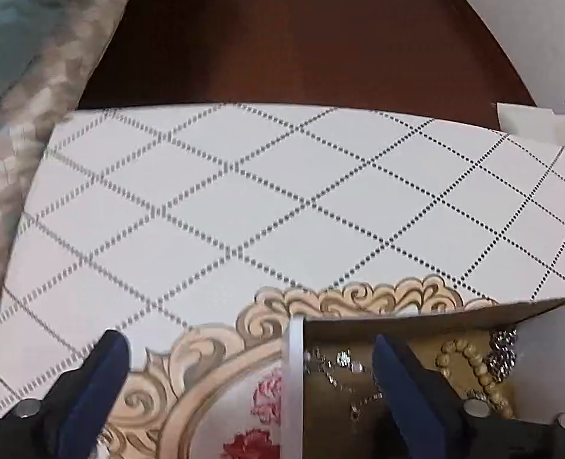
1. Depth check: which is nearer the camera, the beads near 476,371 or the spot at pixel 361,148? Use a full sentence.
Between the beads near 476,371 and the spot at pixel 361,148, the one that comes first in depth is the beads near 476,371.
